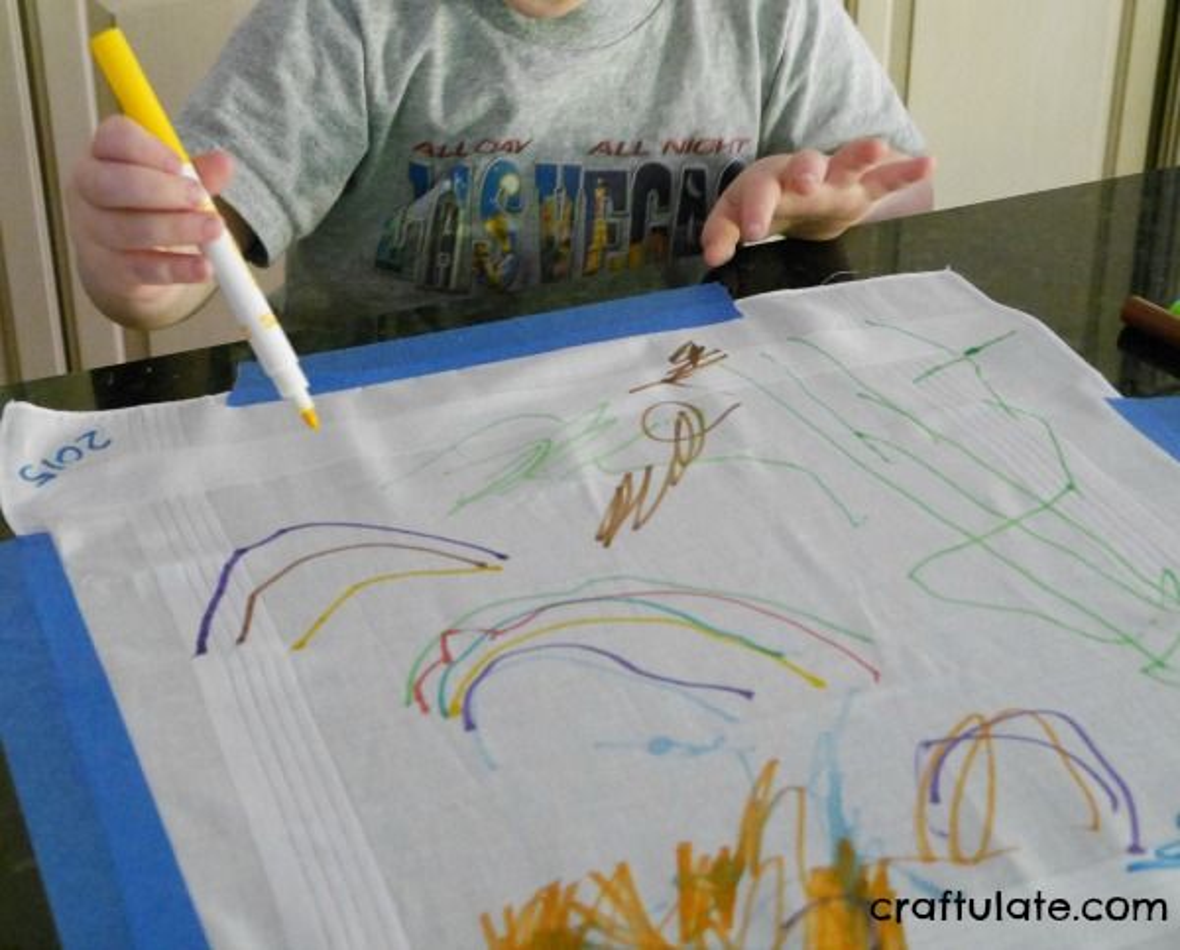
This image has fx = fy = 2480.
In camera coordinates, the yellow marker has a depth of 819 mm.
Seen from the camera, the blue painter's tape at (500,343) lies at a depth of 914 mm.
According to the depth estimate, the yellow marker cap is 810 mm from the camera.
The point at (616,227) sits 1090 mm from the camera.
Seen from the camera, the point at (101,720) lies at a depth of 725 mm.
